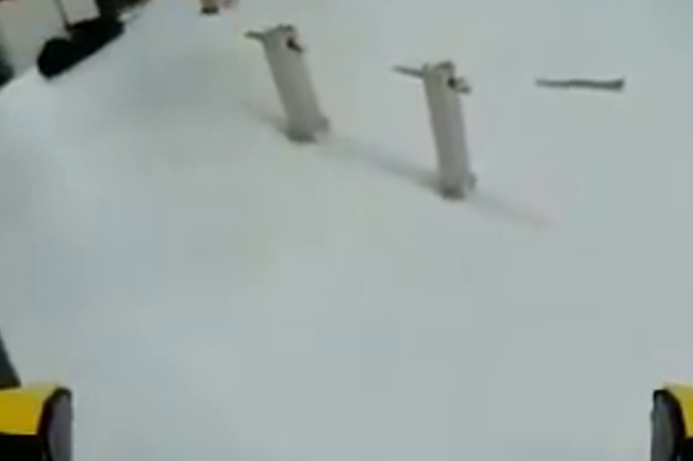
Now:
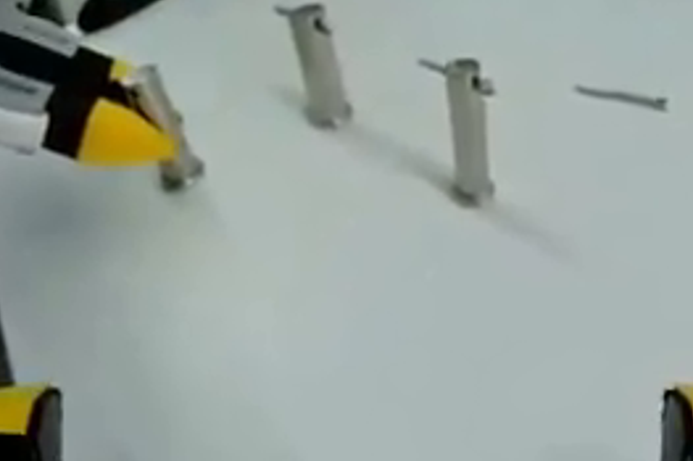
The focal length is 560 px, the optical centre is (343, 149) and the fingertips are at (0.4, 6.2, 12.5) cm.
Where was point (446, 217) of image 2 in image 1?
[430, 213]
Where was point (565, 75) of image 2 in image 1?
[525, 68]
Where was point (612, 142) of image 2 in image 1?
[579, 127]
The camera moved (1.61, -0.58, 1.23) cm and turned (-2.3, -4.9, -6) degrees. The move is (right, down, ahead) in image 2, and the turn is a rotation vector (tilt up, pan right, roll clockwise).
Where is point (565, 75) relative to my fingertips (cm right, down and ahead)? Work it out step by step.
In image 1: (525, 68)
Lens distortion: too large to triangulate
Depth by eye ≈ 30.0 cm
Right of the camera ≈ 12.6 cm
Down from the camera ≈ -4.3 cm
From the fingertips = (right, down, depth) - fingertips = (12.6, -4.3, 30.0) - (0.4, 6.2, 12.5) = (12.2, -10.5, 17.5) cm
Would closing now pinch that exact spot? no
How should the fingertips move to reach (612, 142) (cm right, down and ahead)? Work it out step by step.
In image 1: (579, 127)
Lens distortion: too large to triangulate
Depth by eye ≈ 24.5 cm
Right of the camera ≈ 12.8 cm
Down from the camera ≈ -0.4 cm
From the fingertips = (right, down, depth) - fingertips = (12.8, -0.4, 24.5) - (0.4, 6.2, 12.5) = (12.4, -6.6, 12.0) cm
Would closing now pinch that exact spot? no
